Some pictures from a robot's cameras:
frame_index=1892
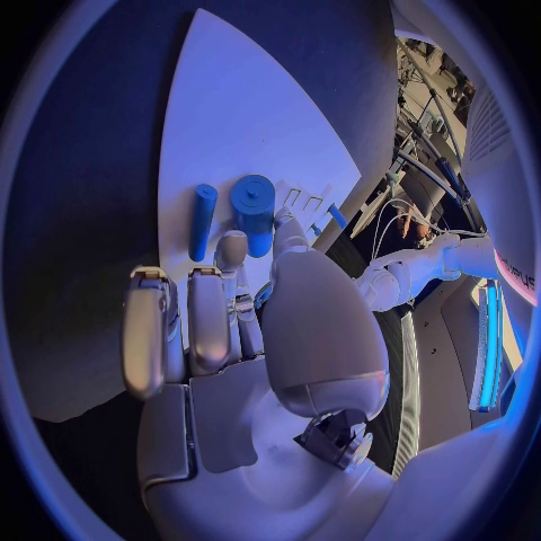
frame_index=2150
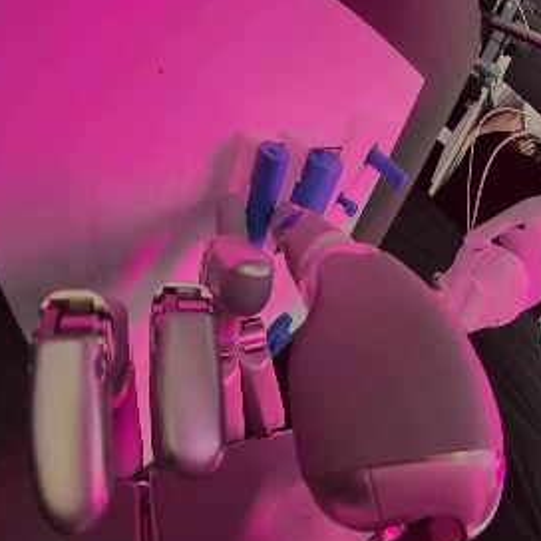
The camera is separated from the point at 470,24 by 29.0 cm.
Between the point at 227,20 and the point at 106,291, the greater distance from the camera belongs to the point at 106,291.
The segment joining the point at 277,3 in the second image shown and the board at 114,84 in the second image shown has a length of 7.1 cm.
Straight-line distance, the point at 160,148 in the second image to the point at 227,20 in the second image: 4.7 cm.
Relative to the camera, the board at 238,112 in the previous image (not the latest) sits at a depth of 7.0 cm.
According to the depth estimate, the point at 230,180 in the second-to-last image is 10.3 cm from the camera.
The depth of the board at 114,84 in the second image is 7.0 cm.
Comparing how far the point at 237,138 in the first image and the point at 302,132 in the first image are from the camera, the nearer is the point at 237,138 in the first image.
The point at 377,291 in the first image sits 30.8 cm from the camera.
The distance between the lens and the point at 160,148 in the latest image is 9.6 cm.
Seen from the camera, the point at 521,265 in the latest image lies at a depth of 24.6 cm.
